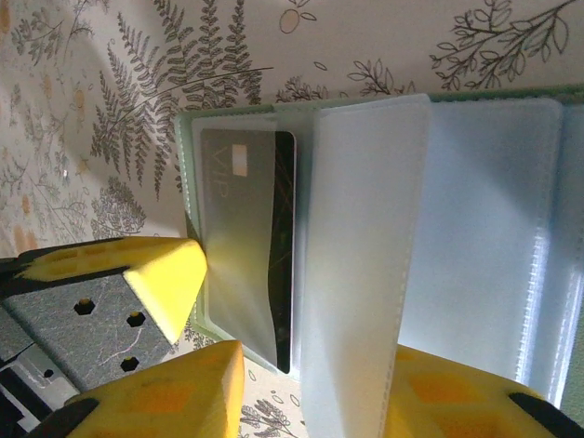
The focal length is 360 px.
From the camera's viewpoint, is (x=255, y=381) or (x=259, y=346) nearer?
(x=259, y=346)

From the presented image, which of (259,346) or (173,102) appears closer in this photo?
(259,346)

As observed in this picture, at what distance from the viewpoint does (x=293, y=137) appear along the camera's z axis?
114 mm

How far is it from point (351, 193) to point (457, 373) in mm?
43

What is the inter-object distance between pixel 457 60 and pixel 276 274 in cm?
8.4

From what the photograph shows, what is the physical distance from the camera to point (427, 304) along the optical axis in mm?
99

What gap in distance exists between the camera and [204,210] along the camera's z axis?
0.157 metres

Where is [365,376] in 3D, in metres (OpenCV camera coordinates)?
(0.017, 0.036, 0.082)

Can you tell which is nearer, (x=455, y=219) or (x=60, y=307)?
(x=455, y=219)

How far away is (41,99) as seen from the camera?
0.284 meters

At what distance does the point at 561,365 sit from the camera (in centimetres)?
8.0

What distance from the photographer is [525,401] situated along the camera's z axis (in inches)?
2.37

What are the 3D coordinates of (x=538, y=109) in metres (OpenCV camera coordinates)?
(0.055, -0.024, 0.079)

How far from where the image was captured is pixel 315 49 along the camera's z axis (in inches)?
4.71

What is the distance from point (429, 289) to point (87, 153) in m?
0.235

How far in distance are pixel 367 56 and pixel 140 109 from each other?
13.4cm

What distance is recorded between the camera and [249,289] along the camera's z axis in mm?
137

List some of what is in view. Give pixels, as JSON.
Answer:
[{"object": "clear sleeve", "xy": [359, 230]}]
